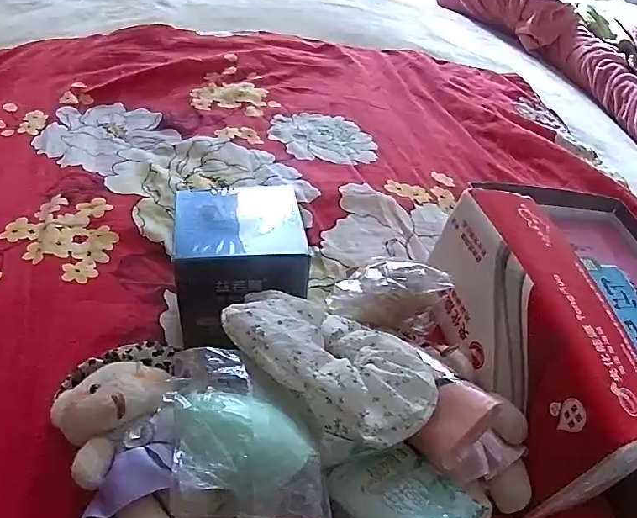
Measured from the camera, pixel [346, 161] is four hundred eighty-four millimetres away.
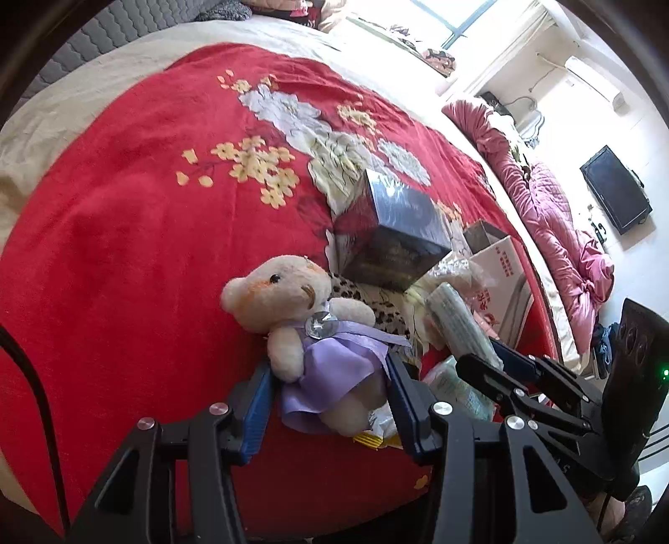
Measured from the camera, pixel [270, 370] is one hundred five millimetres away.
